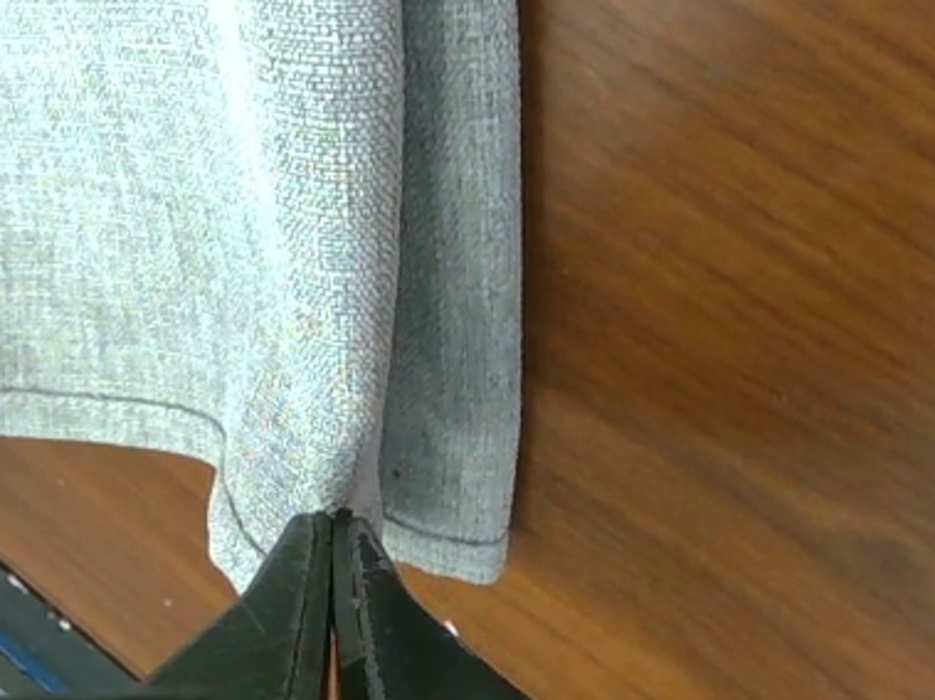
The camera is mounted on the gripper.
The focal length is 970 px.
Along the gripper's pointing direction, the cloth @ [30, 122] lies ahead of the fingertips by 8.2 cm.
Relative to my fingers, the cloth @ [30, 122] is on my left.
